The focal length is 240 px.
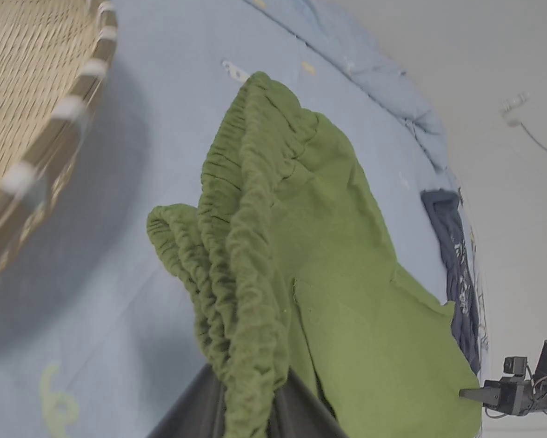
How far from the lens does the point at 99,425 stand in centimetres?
8.4

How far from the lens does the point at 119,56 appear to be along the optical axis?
17.3cm

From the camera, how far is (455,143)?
111.0 centimetres

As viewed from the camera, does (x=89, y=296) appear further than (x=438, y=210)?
No

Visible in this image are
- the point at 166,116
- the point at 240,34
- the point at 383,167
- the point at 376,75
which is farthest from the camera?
the point at 376,75

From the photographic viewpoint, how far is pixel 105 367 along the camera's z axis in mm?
100

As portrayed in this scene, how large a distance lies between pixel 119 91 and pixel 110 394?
0.220m

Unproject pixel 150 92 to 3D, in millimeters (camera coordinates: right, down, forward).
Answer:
(-104, -113, 181)

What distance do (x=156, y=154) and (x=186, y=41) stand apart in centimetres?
17.3

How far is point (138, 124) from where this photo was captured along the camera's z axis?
164 millimetres

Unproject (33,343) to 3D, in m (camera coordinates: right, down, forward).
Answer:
(-0.127, 0.065, 0.079)

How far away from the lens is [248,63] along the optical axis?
0.289 metres

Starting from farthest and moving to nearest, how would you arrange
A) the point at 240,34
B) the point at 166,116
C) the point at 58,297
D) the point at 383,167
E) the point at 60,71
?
the point at 383,167 → the point at 240,34 → the point at 166,116 → the point at 60,71 → the point at 58,297

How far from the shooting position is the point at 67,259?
107 millimetres

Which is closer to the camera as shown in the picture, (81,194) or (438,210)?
(81,194)

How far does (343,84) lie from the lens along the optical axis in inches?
18.96

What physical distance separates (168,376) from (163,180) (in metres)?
0.134

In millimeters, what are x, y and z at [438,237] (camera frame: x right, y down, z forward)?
(418, 40, 549)

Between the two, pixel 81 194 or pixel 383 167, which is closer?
pixel 81 194

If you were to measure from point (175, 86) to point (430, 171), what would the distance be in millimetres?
832

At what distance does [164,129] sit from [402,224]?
406 millimetres

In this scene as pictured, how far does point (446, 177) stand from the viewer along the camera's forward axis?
90.4cm

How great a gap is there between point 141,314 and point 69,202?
0.084m
